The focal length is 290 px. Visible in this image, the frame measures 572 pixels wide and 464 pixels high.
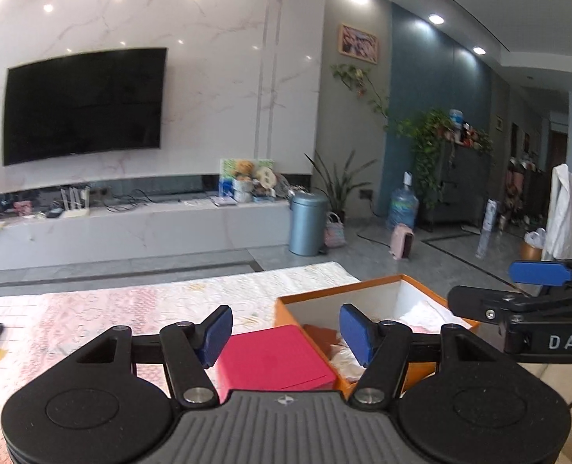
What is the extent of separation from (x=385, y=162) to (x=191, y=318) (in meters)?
2.380

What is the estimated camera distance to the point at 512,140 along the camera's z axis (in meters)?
3.442

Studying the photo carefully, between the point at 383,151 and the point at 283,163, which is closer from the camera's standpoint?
the point at 283,163

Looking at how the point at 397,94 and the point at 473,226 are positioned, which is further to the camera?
the point at 473,226

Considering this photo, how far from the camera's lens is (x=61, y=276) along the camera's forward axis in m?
1.320

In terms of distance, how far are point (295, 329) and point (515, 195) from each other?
4961 millimetres

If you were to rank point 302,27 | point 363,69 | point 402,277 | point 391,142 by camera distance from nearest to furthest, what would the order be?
point 402,277 < point 302,27 < point 363,69 < point 391,142

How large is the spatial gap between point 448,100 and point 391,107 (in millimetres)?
930

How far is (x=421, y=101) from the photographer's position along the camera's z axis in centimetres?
247.0

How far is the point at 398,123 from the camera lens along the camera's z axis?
2.420 meters

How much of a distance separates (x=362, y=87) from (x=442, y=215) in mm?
1471

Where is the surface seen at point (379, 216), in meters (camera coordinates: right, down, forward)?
(0.880, -0.149, 2.669)

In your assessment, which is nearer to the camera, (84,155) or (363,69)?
(84,155)

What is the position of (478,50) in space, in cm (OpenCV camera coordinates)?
(234.7, -224.9, 245.6)

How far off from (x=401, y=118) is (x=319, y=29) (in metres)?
1.116

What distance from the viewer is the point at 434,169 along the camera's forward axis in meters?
2.479

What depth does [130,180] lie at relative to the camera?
171.0cm

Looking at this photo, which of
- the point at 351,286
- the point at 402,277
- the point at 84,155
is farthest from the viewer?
the point at 84,155

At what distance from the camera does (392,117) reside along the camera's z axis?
93.85 inches

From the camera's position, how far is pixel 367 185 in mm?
2515

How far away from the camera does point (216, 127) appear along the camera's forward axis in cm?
183.5

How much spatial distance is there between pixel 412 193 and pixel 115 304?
2558 millimetres

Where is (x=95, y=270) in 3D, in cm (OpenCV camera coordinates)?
(-112.6, 22.0, 144.9)
